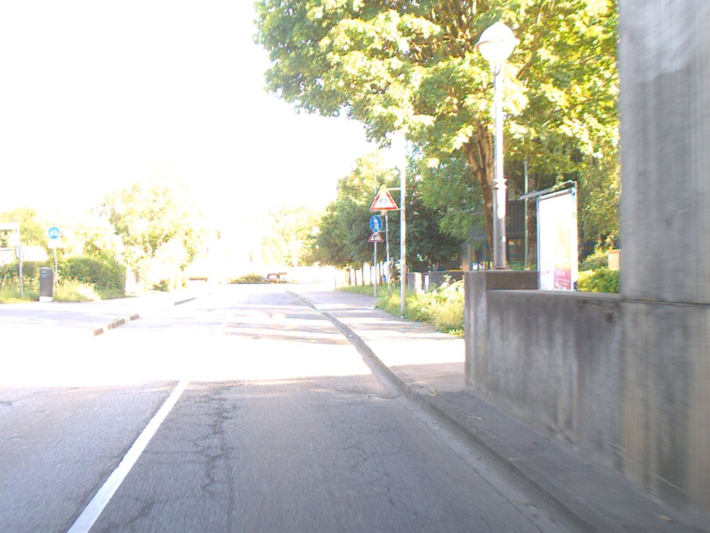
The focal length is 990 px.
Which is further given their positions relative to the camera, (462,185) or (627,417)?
(462,185)

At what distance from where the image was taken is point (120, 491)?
6.92 metres

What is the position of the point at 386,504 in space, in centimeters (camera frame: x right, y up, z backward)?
(22, -158, -691)

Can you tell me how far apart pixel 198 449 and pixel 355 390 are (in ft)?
16.4

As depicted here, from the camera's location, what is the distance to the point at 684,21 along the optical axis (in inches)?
234

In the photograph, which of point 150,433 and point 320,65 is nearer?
point 150,433

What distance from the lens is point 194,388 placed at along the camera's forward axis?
13090mm

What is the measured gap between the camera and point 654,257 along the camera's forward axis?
253 inches

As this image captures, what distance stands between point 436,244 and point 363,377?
39606 millimetres

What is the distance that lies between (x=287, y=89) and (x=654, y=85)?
17807mm

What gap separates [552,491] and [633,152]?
2243 millimetres

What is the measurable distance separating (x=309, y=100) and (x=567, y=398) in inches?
562

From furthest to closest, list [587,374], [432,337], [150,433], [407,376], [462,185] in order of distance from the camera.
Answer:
[462,185] > [432,337] > [407,376] > [150,433] > [587,374]

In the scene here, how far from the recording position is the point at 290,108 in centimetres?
2172

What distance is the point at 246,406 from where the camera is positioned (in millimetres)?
11585

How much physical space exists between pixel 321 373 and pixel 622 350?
29.1 feet

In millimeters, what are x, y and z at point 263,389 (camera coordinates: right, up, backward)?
(-1250, -1593, -13394)

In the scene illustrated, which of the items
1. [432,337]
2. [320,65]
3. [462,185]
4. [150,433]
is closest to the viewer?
[150,433]

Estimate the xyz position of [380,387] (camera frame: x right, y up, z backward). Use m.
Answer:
(0.36, -1.63, -14.06)

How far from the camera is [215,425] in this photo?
10.1 meters

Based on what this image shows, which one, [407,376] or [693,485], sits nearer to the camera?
[693,485]

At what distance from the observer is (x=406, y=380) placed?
1376 centimetres

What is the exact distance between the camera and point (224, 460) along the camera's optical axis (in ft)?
27.1
